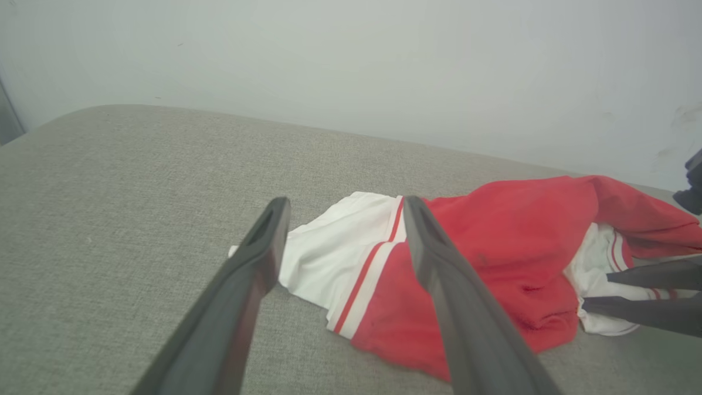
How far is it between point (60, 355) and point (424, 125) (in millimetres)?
580

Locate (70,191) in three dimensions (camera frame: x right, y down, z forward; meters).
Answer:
(-0.243, -0.005, 0.240)

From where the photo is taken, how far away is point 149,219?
9.00 inches

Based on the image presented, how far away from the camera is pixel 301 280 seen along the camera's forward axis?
0.204 m

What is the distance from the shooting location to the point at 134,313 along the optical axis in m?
0.173

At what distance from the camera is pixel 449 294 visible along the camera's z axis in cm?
6.9

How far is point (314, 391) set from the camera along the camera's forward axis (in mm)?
159

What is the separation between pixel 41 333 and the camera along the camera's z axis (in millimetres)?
155

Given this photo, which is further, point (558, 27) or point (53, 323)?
point (558, 27)

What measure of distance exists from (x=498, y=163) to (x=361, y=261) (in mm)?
325

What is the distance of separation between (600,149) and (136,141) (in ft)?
2.788

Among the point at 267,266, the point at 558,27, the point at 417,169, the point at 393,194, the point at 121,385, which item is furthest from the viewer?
the point at 558,27

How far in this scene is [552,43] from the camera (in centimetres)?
47.9

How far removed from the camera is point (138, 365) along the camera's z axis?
0.154 meters

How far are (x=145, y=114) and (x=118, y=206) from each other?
0.219 m

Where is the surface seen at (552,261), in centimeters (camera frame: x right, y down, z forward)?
(13.7, 4.4, 19.1)

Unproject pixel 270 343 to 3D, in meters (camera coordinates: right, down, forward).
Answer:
(-0.048, 0.087, 0.174)

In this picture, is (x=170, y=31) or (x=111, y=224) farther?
(x=170, y=31)

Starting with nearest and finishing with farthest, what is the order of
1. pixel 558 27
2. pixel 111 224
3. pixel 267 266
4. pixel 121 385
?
1. pixel 267 266
2. pixel 121 385
3. pixel 111 224
4. pixel 558 27

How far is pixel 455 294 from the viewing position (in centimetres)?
6.8

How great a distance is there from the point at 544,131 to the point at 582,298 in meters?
0.483

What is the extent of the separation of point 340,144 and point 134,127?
0.254 metres

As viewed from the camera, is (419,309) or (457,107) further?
(457,107)
